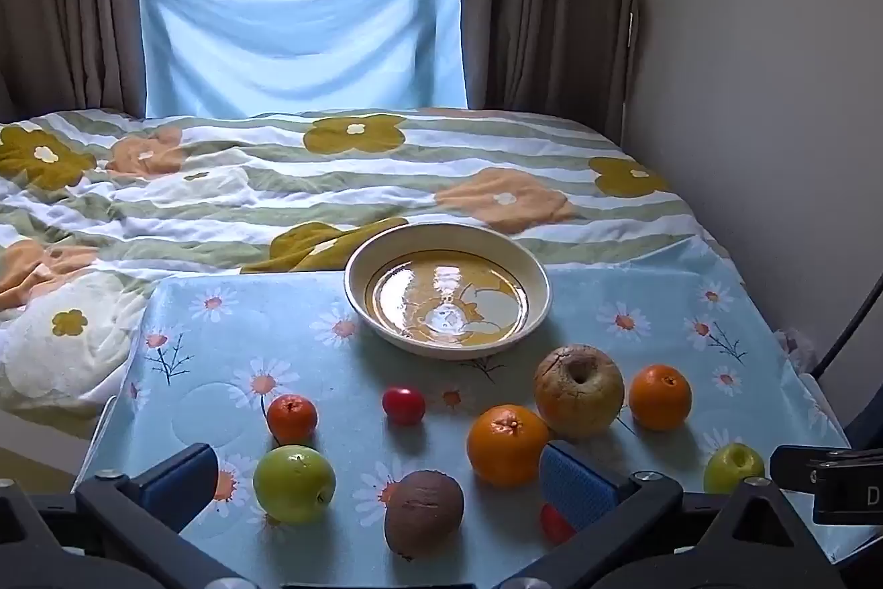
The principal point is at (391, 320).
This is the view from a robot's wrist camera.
Compute the position of the green apple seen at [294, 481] relative to the camera in centimetres. Axis convention: x right, y down, z forward.
(-5.3, 9.4, 30.7)
